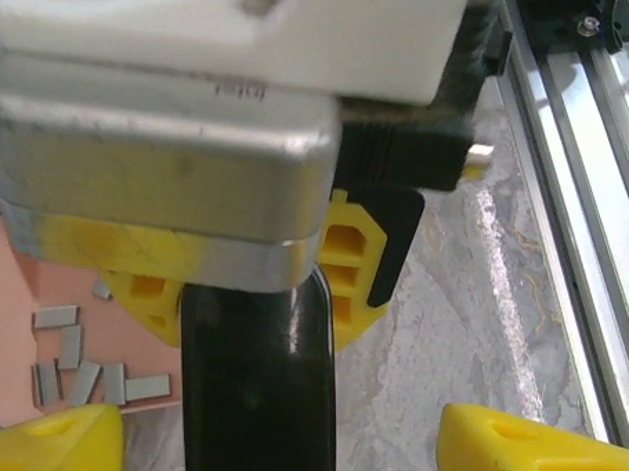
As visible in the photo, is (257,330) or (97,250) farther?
(257,330)

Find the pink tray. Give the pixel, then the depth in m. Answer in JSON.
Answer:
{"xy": [10, 357], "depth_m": 0.295}

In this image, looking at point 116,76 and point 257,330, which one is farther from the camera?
point 257,330

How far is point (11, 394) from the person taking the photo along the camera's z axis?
0.288 m

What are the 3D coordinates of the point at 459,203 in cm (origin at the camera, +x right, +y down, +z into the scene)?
(9.1, -2.0, 35.0)

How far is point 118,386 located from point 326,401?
0.225 metres

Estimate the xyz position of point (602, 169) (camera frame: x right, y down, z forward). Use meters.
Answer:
(0.182, -0.042, 0.357)

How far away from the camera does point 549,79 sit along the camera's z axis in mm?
384

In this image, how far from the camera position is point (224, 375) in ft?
0.384

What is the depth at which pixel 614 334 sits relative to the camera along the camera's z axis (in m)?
0.319

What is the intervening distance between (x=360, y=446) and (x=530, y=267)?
0.479ft

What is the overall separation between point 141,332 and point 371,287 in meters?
0.218

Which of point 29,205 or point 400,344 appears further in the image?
point 400,344

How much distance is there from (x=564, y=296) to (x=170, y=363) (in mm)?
234

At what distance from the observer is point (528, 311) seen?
324 millimetres

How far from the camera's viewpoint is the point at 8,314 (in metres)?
0.302

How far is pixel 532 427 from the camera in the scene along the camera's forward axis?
0.082m

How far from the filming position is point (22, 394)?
0.298m
